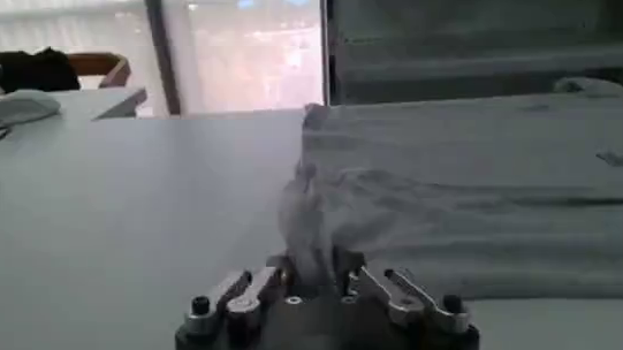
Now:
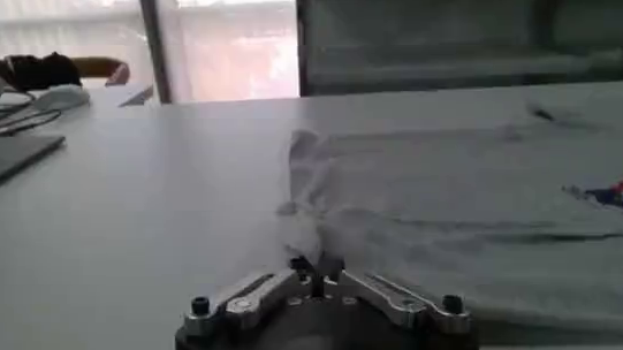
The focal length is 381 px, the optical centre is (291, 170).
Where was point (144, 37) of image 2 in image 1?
[148, 29]
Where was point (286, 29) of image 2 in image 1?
[309, 19]
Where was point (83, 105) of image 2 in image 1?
[50, 117]
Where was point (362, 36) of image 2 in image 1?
[397, 24]
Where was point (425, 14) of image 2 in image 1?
out of view
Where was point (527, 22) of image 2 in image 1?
[599, 3]
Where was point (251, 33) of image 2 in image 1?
[268, 23]
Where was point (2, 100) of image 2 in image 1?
out of view
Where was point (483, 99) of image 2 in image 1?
[621, 110]
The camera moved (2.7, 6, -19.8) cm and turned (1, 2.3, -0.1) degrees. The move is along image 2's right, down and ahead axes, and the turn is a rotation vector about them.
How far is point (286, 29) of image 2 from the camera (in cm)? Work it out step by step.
Match in image 1: (309, 19)
Lens distortion: small
Corrected for the turn = (309, 19) rotated by (-1, -2.3, 0.1) degrees = (294, 27)
Parallax in x = 294 − 286 = 8 px, too small to triangulate
Estimated depth ≈ 172.2 cm
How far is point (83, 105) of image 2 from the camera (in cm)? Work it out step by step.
Match in image 1: (50, 117)
Lens distortion: small
Corrected for the turn = (50, 117) rotated by (-1, -2.3, 0.1) degrees = (29, 122)
Parallax in x = 29 − 83 = -54 px
Pixels from centre = 29 − 291 = -262 px
Depth = (focal length × move right − pixels from centre × move ahead) / parallax = (381 × 2.7 − (-262) × (-19.8)) / (-54) = (1028.7 − 5187.6) / (-54) = -4158.9 / (-54) = 77.0 cm
